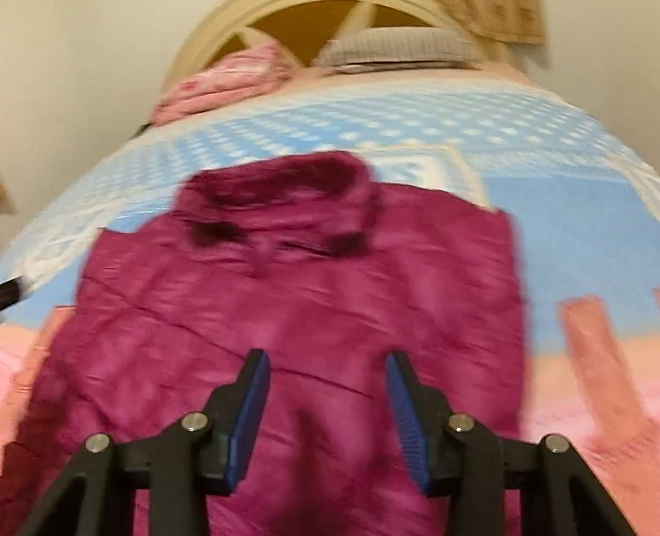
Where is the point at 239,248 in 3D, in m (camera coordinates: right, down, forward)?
(-0.095, -0.021, 0.342)

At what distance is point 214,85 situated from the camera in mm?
1153

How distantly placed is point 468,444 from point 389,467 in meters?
0.11

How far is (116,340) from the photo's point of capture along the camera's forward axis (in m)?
0.25

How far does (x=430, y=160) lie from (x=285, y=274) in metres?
0.29

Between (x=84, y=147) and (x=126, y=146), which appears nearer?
(x=126, y=146)

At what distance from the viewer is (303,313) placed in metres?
0.25

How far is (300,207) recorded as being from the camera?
375 millimetres

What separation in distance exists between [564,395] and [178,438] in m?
0.22

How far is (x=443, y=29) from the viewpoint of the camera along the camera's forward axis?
106.5cm

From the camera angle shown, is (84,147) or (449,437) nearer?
(449,437)

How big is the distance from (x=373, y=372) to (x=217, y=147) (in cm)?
66.2

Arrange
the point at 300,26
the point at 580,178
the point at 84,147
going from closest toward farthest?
the point at 580,178, the point at 300,26, the point at 84,147

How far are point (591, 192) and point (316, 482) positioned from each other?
0.45 meters

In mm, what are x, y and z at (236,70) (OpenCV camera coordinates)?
(-376, -813, 1166)

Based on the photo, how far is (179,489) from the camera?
0.05 meters

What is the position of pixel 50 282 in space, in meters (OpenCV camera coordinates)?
(-0.456, 0.022, 0.408)

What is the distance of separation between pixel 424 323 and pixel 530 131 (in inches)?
20.01

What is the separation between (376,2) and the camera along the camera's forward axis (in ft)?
3.82

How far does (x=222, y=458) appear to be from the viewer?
65mm

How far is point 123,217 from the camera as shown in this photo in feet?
1.69

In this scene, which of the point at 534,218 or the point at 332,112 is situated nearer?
the point at 534,218

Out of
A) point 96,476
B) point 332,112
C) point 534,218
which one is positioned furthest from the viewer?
point 332,112
